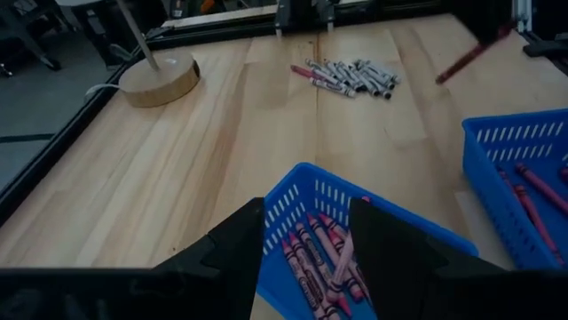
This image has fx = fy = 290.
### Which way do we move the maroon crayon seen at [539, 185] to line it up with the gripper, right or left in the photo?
Left

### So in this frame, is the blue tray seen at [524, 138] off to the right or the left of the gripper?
Right

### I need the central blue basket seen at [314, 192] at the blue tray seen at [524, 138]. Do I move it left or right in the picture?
Right

